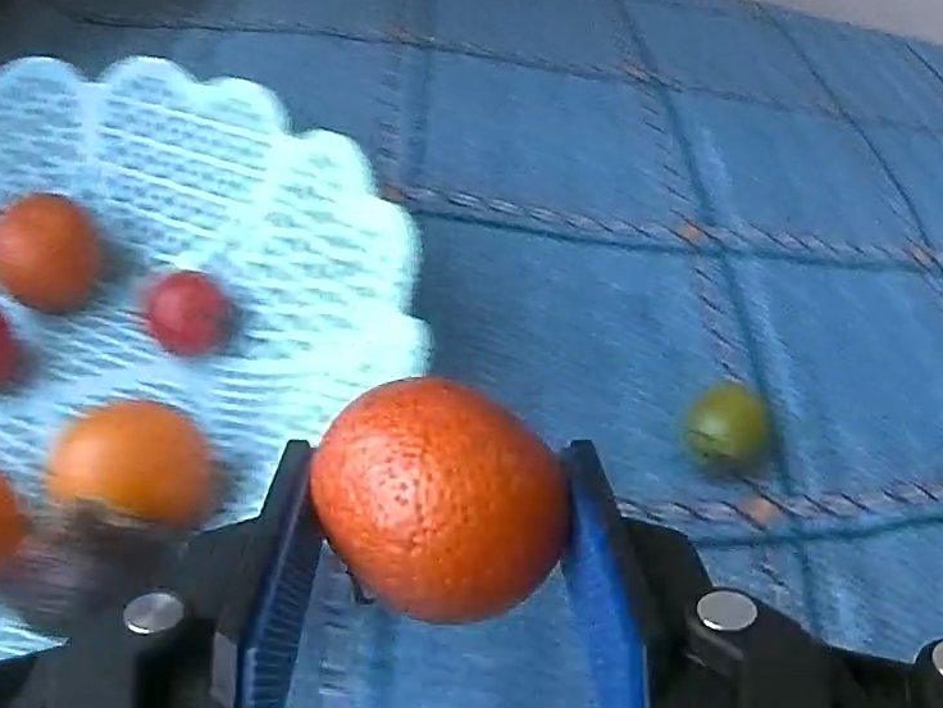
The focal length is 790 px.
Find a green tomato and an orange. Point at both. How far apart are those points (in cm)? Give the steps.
Green tomato: pixel (723, 425), depth ~ 22.5 cm
Orange: pixel (438, 494), depth ~ 9.8 cm
Difference across the image ~ 8.8 cm
Depth difference = 22.5 - 9.8 = 12.7 cm
Straight-line distance = sqrt(difference across the image**2 + depth difference**2) = sqrt(8.8**2 + 12.7**2) = 15.5 cm
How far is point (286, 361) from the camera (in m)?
0.228
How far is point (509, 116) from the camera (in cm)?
36.0
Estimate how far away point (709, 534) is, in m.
0.219
